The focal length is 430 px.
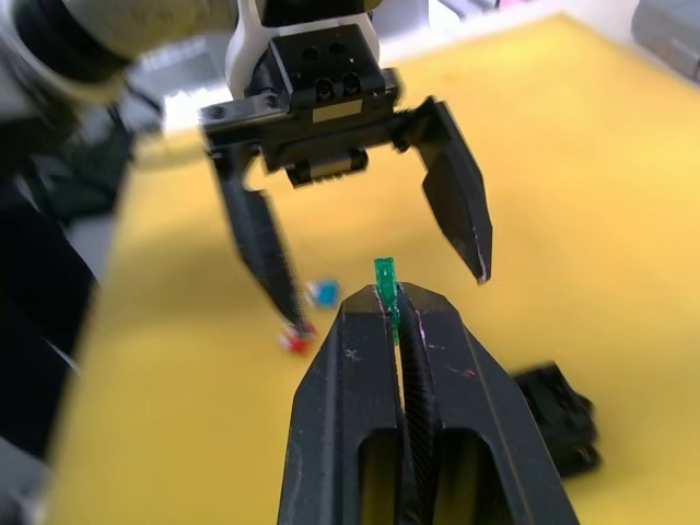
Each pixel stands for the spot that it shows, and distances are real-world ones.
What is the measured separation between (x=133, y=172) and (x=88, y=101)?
0.668 ft

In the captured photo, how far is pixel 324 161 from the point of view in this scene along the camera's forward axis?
0.604ft

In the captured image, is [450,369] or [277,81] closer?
[450,369]

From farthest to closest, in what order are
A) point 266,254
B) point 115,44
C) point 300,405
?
point 115,44, point 266,254, point 300,405

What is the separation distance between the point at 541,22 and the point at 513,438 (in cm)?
56.5

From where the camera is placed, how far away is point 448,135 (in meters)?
0.173

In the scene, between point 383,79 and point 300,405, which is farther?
point 383,79

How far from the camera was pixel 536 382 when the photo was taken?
187 mm

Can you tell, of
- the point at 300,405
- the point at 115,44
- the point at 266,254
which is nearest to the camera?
the point at 300,405

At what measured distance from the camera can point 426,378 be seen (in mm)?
64

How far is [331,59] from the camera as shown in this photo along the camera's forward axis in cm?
15.5

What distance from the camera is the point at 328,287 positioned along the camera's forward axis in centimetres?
27.3

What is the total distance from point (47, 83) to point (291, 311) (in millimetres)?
211

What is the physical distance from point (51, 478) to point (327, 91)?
0.842ft

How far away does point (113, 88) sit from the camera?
0.251 metres

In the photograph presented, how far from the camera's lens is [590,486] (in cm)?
18.1

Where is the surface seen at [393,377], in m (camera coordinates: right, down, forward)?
(0.006, 0.017, 0.064)

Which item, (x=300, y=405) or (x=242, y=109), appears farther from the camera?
(x=242, y=109)

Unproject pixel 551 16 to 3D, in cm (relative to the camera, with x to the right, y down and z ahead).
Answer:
(23.5, -29.0, 49.8)

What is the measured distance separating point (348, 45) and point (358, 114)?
0.025 m

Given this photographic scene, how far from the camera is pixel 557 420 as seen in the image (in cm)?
17.5

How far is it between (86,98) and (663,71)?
0.463 metres

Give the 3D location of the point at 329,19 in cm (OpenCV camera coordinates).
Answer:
(-0.9, -9.2, 16.0)
